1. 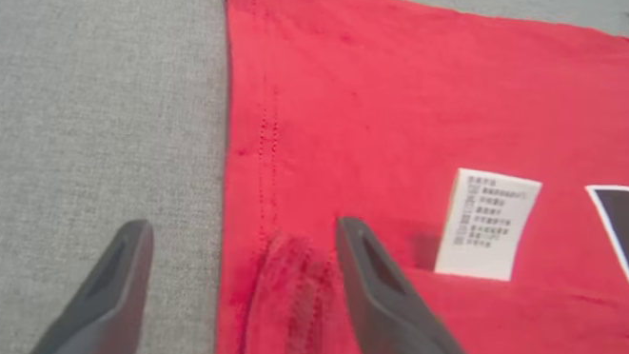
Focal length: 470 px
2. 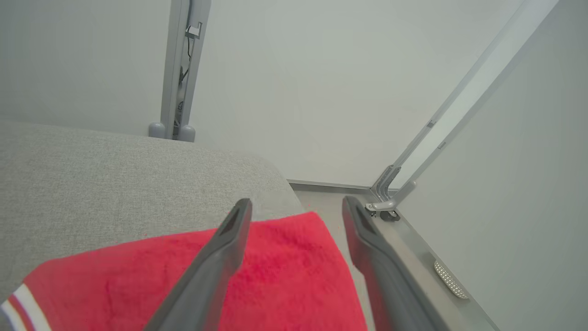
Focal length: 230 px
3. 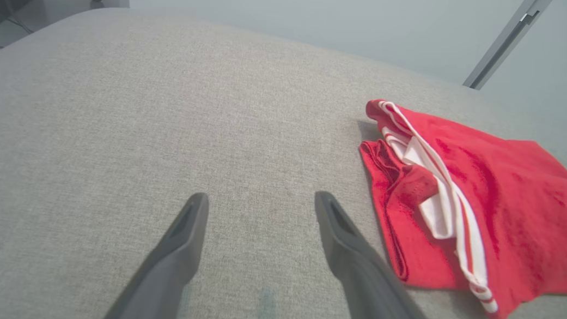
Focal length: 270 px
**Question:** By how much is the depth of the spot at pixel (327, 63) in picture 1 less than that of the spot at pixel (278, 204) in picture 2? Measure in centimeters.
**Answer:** 13.3

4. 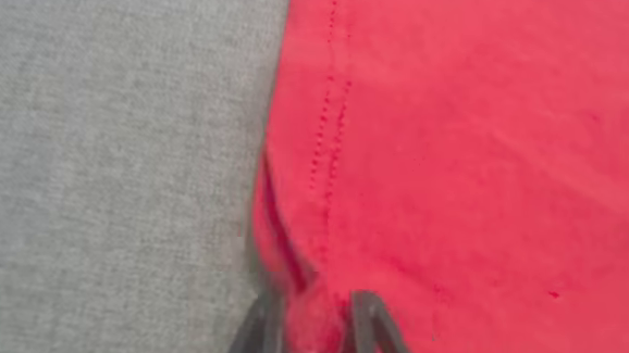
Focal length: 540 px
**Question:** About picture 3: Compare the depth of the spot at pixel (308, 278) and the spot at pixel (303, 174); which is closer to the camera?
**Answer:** spot at pixel (308, 278)

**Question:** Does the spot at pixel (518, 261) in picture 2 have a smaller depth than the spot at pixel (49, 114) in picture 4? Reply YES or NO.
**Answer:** NO

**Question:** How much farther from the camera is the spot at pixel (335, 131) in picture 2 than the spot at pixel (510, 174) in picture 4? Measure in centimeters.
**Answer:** 67.1

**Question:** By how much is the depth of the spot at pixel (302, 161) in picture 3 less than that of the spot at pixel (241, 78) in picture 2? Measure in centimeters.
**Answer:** 36.9

